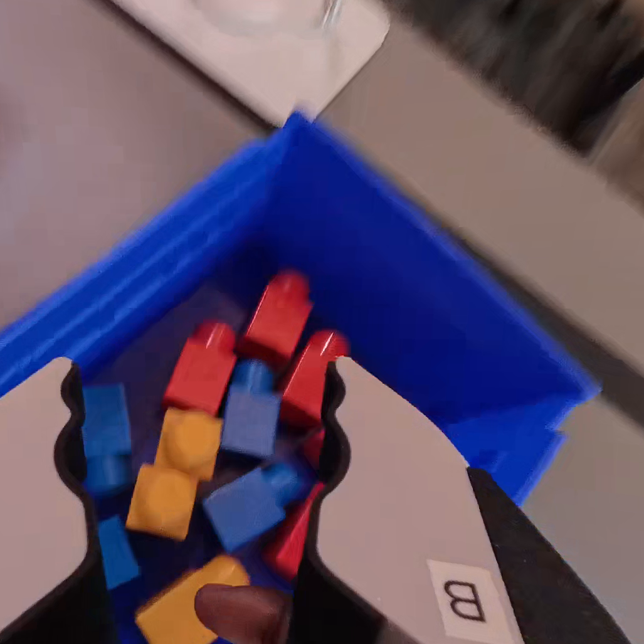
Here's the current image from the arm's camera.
Operator: Say whether the surface at [577, 220] is located less than 200 millimeters from the camera that shot this.
(A) Yes (B) No
Robot: B
Operator: Of the surface at [453, 491] and the surface at [509, 411], which lies nearer to the camera?
(A) the surface at [453, 491] (B) the surface at [509, 411]
Robot: A
Operator: From the surface at [540, 34], how far is the surface at [577, 220]?
(A) 1693 millimeters (B) 3565 millimeters
Robot: A
Operator: Report the depth value at the surface at [254, 51].
(A) 434 millimeters (B) 218 millimeters
Robot: A
Operator: how far between the surface at [268, 189] and the surface at [254, 51]
(A) 376 millimeters (B) 177 millimeters
Robot: B
Operator: Give me the depth of the surface at [540, 34].
(A) 3310 millimeters (B) 1936 millimeters (C) 9679 millimeters (D) 5660 millimeters
Robot: B
